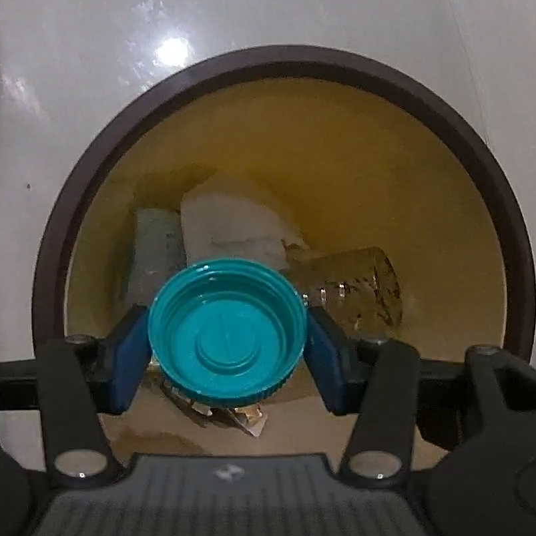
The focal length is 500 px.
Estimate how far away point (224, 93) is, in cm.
23.2
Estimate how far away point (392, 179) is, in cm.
29.2
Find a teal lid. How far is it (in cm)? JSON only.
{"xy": [227, 326], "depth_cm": 14.2}
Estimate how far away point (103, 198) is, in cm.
22.4
